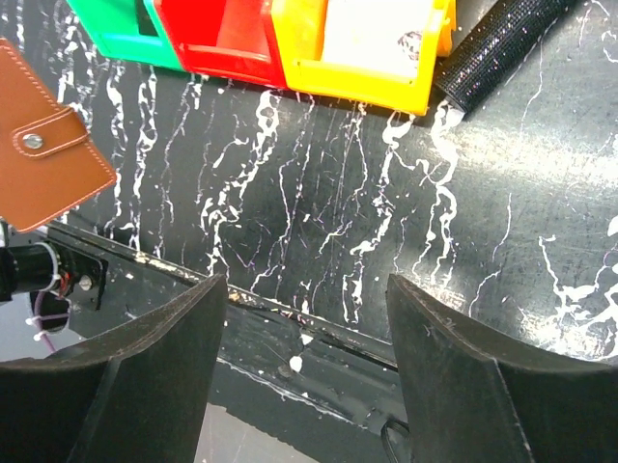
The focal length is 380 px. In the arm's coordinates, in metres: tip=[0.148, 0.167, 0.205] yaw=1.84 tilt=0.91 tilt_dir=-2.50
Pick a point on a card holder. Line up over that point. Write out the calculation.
Card holder: at (52, 166)
Where the gripper would land: (403, 251)
Error right in the picture ≈ -0.196 m
Error up in the picture ≈ 0.061 m
Picture right, in the arm's axes = (cos(yaw), sin(yaw)) = (cos(1.84), sin(1.84)) = (-0.266, 0.964)
Picture up, in the arm's axes = (-sin(yaw), cos(yaw)) = (-0.964, -0.266)
Move = error right × picture right + error up × picture up = -0.196 × (-0.266, 0.964) + 0.061 × (-0.964, -0.266) = (-0.007, -0.205) m
Goal = tip + move = (0.148, 0.167) + (-0.007, -0.205) = (0.141, -0.038) m
Distance to move = √((-0.007)² + (-0.205)²) = 0.205 m
Lined up to begin with (within 0.02 m)? 0.205 ≥ 0.02, so no
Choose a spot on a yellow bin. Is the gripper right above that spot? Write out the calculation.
Yellow bin: at (299, 19)
Where the gripper would land: (403, 251)
Error right in the picture ≈ -0.069 m
Error up in the picture ≈ 0.182 m
Picture right, in the arm's axes = (cos(yaw), sin(yaw)) = (cos(1.84), sin(1.84)) = (-0.266, 0.964)
Picture up, in the arm's axes = (-sin(yaw), cos(yaw)) = (-0.964, -0.266)
Move = error right × picture right + error up × picture up = -0.069 × (-0.266, 0.964) + 0.182 × (-0.964, -0.266) = (-0.157, -0.115) m
Goal = tip + move = (0.148, 0.167) + (-0.157, -0.115) = (-0.009, 0.052) m
Distance to move = √((-0.157)² + (-0.115)²) = 0.195 m
Lined up (within 0.02 m)? 0.195 ≥ 0.02, so no
